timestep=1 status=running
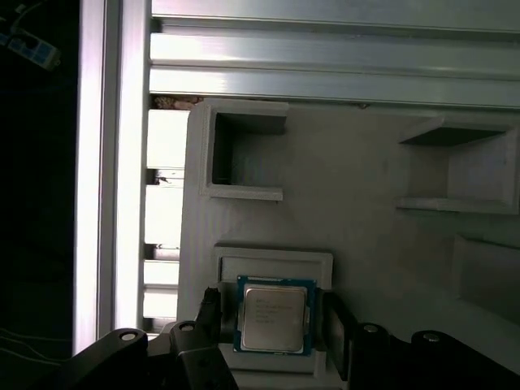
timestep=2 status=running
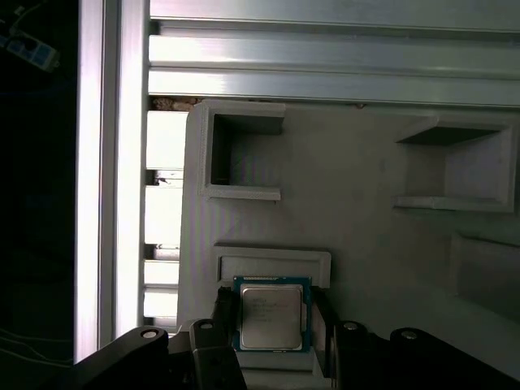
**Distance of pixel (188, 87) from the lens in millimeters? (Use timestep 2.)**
Looks like 171 mm.

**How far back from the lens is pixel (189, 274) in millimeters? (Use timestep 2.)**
Close to 166 mm.

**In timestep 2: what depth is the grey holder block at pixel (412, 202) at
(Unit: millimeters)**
147 mm or so.

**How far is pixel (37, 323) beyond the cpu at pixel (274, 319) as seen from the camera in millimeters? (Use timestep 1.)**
Approximately 860 mm.

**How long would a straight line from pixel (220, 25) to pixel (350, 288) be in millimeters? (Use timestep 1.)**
Best guess: 154 mm.

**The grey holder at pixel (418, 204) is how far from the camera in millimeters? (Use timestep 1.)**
143 mm.

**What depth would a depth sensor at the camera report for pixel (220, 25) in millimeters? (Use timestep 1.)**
I'd estimate 170 mm.

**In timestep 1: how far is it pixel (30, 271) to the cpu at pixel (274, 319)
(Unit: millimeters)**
roughly 1127 mm

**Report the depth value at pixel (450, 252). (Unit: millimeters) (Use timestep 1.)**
165 mm, roughly.

